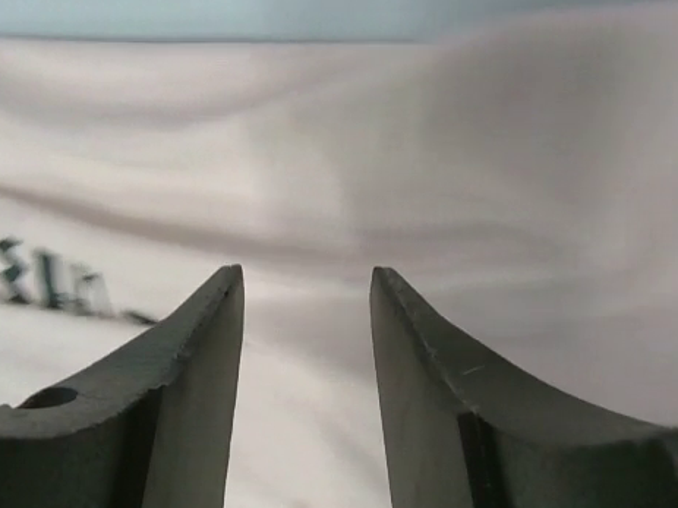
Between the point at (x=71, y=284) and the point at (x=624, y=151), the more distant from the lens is the point at (x=71, y=284).
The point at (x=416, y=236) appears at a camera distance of 20.1 cm.
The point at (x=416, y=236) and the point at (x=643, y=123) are 7.4 cm apart.
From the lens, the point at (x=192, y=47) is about 23.7 cm away.
